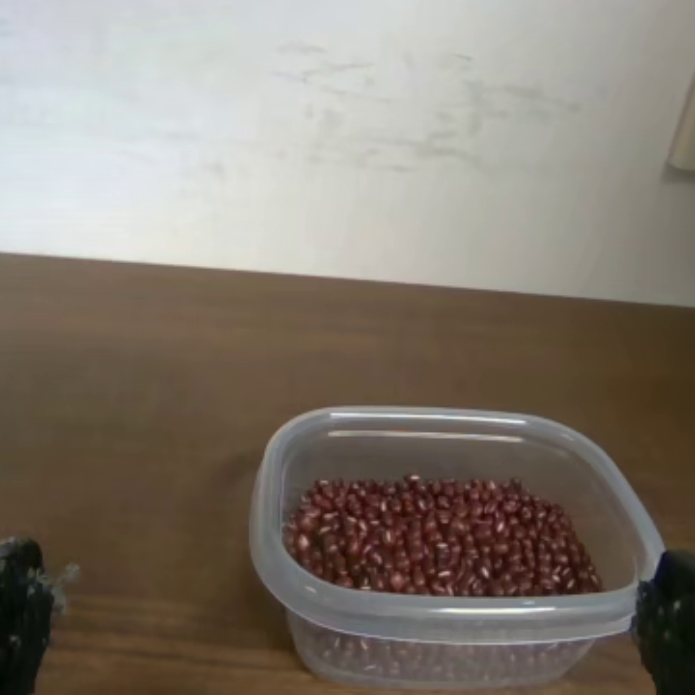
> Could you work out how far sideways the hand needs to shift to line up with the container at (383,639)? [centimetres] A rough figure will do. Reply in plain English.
1cm to the right.
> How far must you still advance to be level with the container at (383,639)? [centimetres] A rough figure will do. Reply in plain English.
I'd say 9cm.
